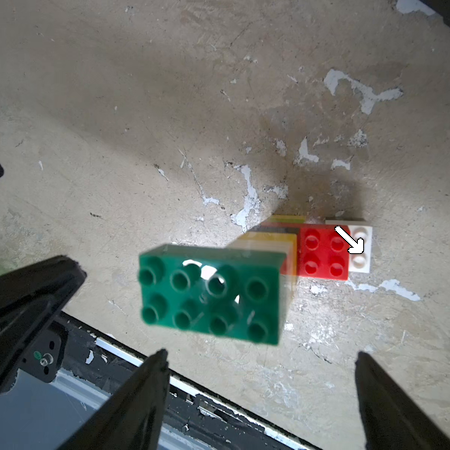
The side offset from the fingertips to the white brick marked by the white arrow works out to 7.4cm right.
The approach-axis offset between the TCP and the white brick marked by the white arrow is 9.4cm.
